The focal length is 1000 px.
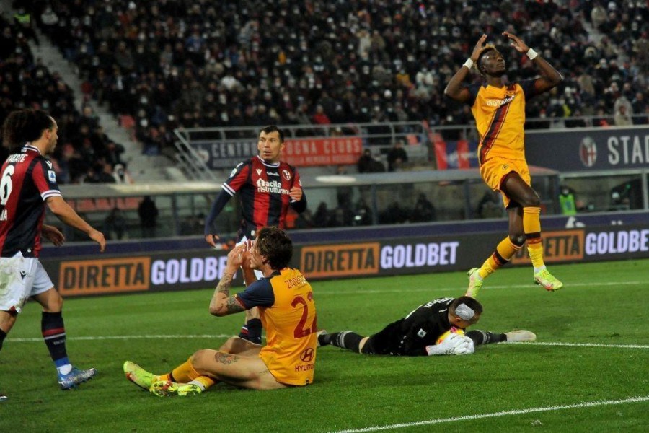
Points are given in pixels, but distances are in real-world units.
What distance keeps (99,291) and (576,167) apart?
18056mm

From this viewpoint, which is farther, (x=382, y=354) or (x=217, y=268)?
(x=217, y=268)

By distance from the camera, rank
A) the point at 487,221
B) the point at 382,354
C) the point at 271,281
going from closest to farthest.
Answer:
the point at 271,281, the point at 382,354, the point at 487,221

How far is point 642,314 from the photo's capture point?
11.5 m

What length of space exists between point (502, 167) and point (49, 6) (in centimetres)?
2208

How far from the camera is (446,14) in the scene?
37969 mm

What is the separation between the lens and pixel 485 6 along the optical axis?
1534 inches

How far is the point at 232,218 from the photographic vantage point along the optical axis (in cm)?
2398

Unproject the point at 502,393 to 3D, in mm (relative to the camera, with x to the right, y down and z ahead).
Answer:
(1312, 1301, 7320)

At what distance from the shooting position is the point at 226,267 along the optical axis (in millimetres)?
7711

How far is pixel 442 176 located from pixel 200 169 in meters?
6.84

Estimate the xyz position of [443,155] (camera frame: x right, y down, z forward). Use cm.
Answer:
(367, -189, 3083)

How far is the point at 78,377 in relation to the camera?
9.06 meters

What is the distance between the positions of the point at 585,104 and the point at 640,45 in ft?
15.9

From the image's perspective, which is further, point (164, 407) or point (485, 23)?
point (485, 23)

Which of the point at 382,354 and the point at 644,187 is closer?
the point at 382,354

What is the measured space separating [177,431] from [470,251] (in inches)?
618

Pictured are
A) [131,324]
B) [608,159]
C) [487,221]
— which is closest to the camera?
[131,324]

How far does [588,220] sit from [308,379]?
19.8 m

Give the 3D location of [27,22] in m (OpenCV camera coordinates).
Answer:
(-8.72, -5.69, 29.28)

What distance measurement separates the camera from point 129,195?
76.9 feet

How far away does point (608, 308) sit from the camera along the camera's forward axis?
40.5 feet

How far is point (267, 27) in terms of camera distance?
3294 centimetres
